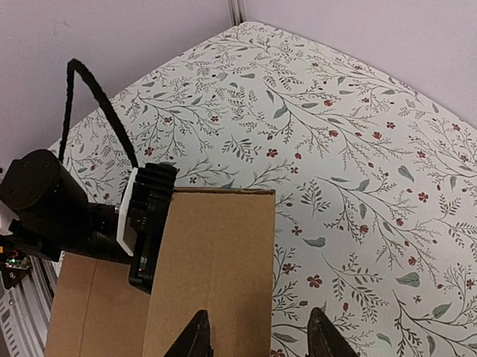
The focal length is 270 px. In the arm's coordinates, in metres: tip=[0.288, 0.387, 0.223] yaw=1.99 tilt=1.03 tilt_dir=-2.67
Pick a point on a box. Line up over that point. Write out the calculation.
Box: at (207, 244)
Going straight down, the gripper lands at: (262, 325)
Error right in the picture ≈ -0.027 m
Error up in the picture ≈ 0.042 m
Picture right, in the arm's axes = (cos(yaw), sin(yaw)) = (cos(1.99), sin(1.99)) = (-0.407, 0.913)
Picture up, in the arm's axes = (-sin(yaw), cos(yaw)) = (-0.913, -0.407)
Move = error right × picture right + error up × picture up = -0.027 × (-0.407, 0.913) + 0.042 × (-0.913, -0.407) = (-0.027, -0.042) m
Target = tip + move = (0.288, 0.387) + (-0.027, -0.042) = (0.261, 0.345) m
Distance to move = √((-0.027)² + (-0.042)²) = 0.050 m
Lined up before the move (within 0.02 m)? 0.050 ≥ 0.02, so no
